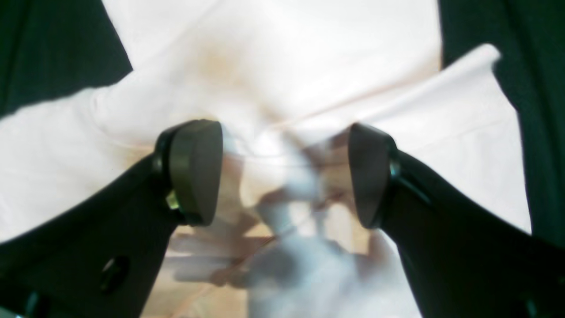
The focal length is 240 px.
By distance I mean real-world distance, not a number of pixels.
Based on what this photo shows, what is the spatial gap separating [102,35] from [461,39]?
21.1 cm

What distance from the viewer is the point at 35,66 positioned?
144 millimetres

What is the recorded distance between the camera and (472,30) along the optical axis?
139 mm

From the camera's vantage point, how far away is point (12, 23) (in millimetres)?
141

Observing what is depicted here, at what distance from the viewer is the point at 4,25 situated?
5.53 inches

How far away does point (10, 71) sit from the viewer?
142 millimetres

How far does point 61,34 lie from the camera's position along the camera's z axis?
5.65 inches

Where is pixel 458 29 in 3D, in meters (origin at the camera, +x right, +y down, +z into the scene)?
(0.102, -0.075, 0.139)

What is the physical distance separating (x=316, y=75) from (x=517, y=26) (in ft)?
0.42

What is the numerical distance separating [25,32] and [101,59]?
0.05 metres

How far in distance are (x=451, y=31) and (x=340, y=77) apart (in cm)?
8.0

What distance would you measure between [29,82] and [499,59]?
0.917 feet

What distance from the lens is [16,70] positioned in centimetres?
14.2

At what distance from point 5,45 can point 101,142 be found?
0.10 meters

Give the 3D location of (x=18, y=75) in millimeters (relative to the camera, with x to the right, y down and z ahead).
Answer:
(-160, -51, 143)

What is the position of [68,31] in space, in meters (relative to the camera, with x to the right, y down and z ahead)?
(-0.129, -0.077, 0.143)

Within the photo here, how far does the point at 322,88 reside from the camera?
0.387 feet

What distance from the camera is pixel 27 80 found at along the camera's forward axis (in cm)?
14.4
